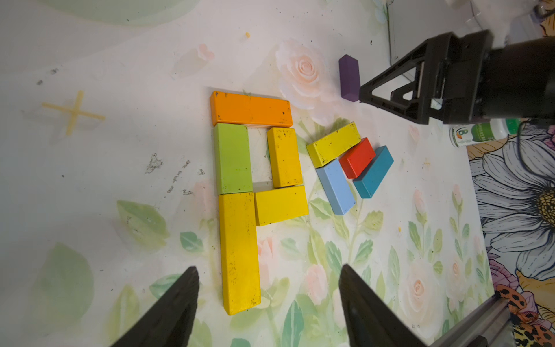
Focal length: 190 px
Which way, and how far, should the hand shift sideways to be centered on the long yellow stem at pixel x=239, y=252? -> Left by 1 inch.
How far should I advance the hand so its fingertips are level with the long yellow stem at pixel x=239, y=252? -> 2 inches.
